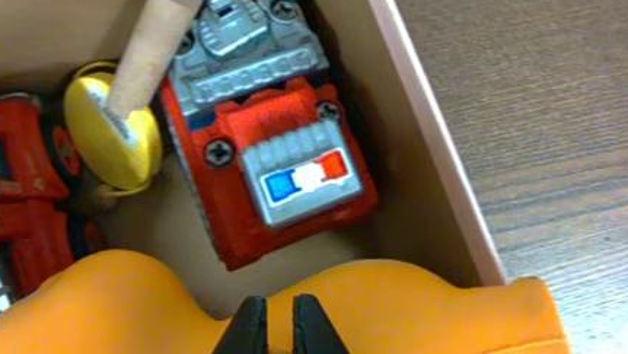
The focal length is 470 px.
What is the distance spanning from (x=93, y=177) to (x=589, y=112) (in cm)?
24.8

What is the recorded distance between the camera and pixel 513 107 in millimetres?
248

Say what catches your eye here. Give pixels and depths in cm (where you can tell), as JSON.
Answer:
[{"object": "container", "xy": [410, 63], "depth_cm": 13.2}, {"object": "wooden handle", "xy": [155, 38], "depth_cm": 14.8}, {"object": "orange toy", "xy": [110, 325]}]

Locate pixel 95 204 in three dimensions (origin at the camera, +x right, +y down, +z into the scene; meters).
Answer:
(-0.097, 0.012, 0.205)

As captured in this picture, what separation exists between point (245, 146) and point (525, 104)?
0.170 metres

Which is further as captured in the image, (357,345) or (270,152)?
(270,152)

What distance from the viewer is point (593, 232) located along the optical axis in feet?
0.803

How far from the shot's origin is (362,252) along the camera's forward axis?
0.739 ft

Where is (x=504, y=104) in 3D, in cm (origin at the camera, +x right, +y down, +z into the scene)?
(9.8, -3.8, 24.7)

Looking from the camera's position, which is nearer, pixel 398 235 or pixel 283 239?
pixel 283 239

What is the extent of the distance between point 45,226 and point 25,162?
0.96 inches

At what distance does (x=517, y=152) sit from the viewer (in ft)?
0.802

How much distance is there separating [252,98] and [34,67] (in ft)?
0.294

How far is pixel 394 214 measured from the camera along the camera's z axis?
0.616ft

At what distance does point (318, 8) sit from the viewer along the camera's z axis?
18.0 cm

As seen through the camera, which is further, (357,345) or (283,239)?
(283,239)

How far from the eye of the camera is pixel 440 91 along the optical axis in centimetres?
24.3

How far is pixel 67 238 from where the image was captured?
0.577 ft
